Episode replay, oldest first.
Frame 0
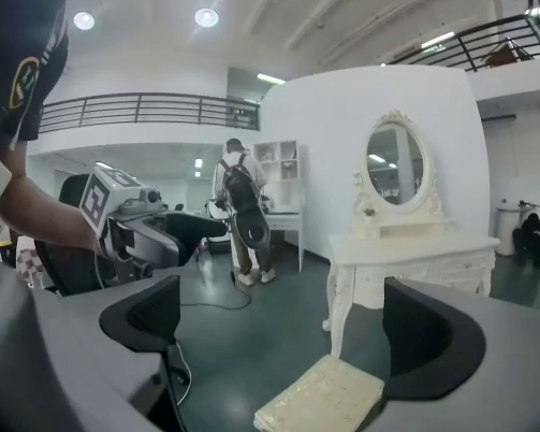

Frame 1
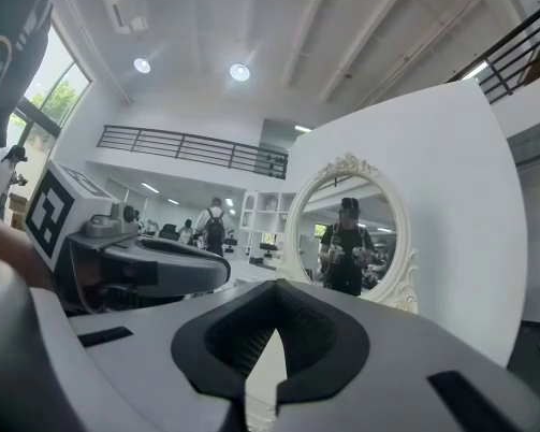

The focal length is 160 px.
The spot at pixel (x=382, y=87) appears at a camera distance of 3.39 m.
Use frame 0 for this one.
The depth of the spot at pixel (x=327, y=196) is 2.25 m.
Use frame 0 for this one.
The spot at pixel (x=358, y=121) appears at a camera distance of 1.63 m.
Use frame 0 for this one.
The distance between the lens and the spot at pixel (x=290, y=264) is 2.49 m.
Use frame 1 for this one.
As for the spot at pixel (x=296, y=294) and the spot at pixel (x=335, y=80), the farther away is the spot at pixel (x=335, y=80).
